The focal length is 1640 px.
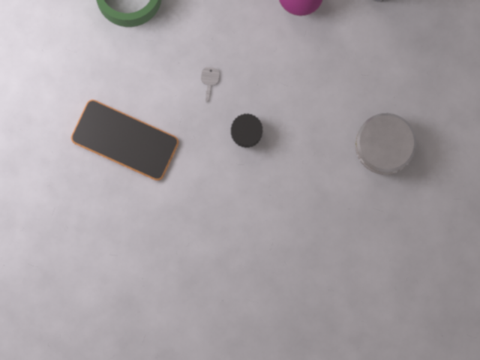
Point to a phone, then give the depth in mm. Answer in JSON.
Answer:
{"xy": [124, 139], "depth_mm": 2337}

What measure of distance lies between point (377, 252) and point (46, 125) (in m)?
0.51

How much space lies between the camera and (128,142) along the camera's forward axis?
92.00 inches

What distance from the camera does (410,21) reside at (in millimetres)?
2370

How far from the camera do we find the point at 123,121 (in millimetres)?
2341

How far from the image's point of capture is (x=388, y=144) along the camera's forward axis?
2312 mm

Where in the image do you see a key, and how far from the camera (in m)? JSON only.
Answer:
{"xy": [209, 79], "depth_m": 2.354}

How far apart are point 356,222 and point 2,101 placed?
1.759 feet

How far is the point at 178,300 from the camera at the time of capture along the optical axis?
2.32m

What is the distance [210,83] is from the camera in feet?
7.72

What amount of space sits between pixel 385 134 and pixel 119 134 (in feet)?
1.24

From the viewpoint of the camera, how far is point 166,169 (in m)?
2.33

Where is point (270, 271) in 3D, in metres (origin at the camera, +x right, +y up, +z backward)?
(0.043, -0.130, -2.324)

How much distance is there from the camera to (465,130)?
235.1 centimetres

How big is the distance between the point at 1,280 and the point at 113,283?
0.16 m

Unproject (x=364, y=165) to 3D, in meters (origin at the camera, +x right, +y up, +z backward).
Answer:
(0.178, 0.021, -2.328)
